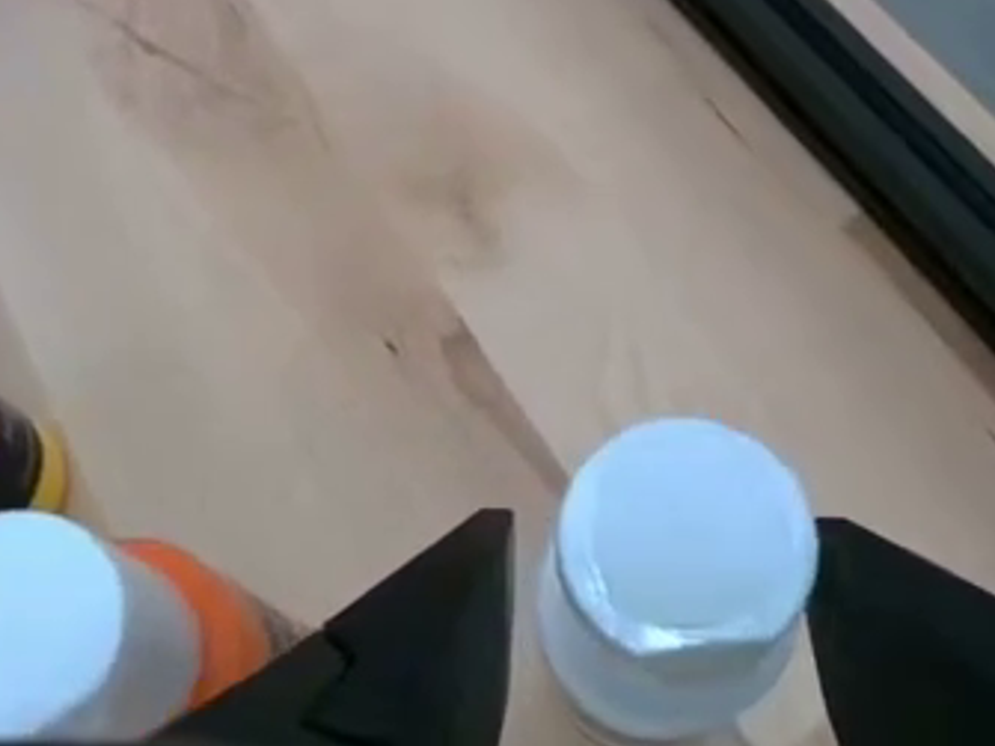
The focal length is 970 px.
<question>What's the left-right and up-down distance between where the gripper is pointing and the orange bottle at <72, 628>?</question>
<answer>0.061 metres left, 0.001 metres down.</answer>
<question>how far the tiny white-capped bottle at <684, 563> from gripper fingers</question>
<answer>About 0.011 metres.</answer>
